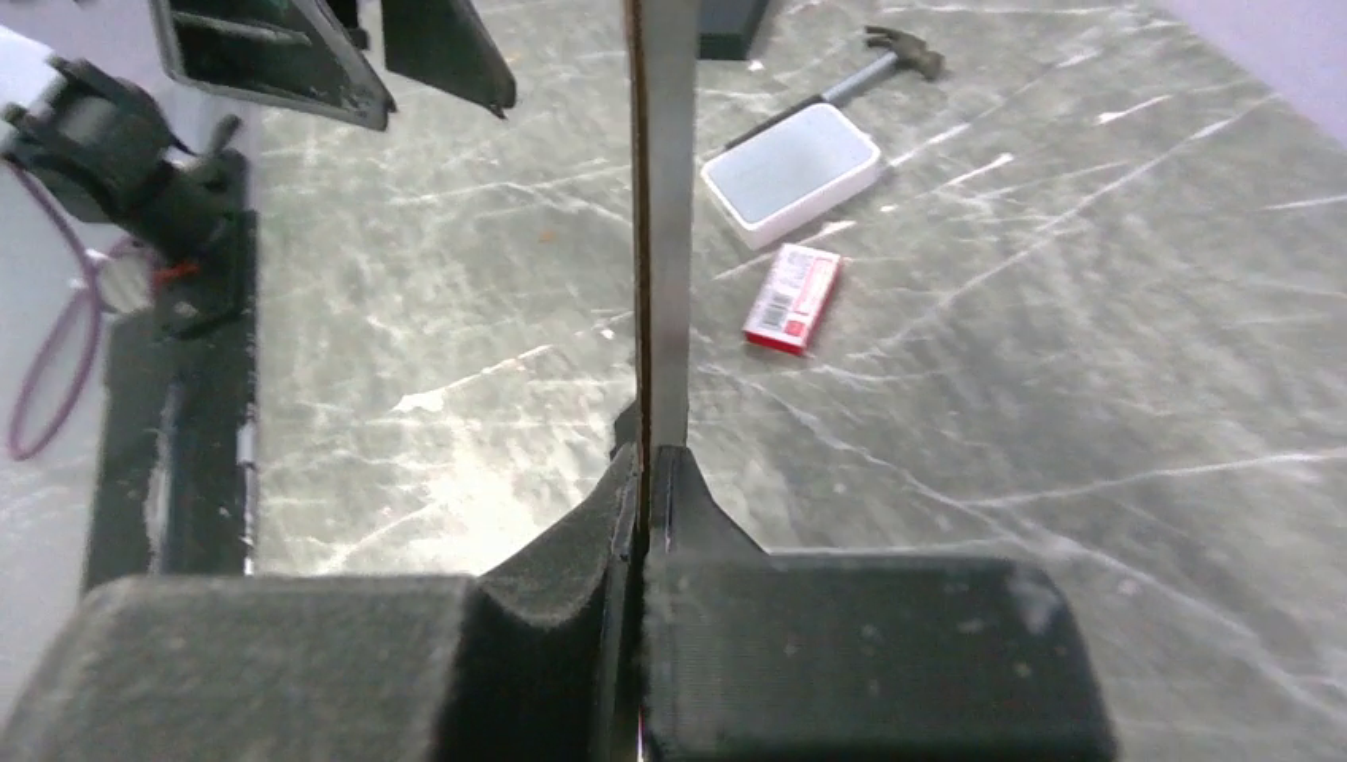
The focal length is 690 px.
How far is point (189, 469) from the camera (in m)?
0.468
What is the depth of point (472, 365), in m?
0.462
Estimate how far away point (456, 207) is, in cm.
53.9
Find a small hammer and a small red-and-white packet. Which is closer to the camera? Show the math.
Small hammer: at (890, 62), depth ≈ 50.4 cm
Small red-and-white packet: at (796, 296), depth ≈ 41.7 cm
Compare the depths: 41.7 < 50.4
Answer: small red-and-white packet
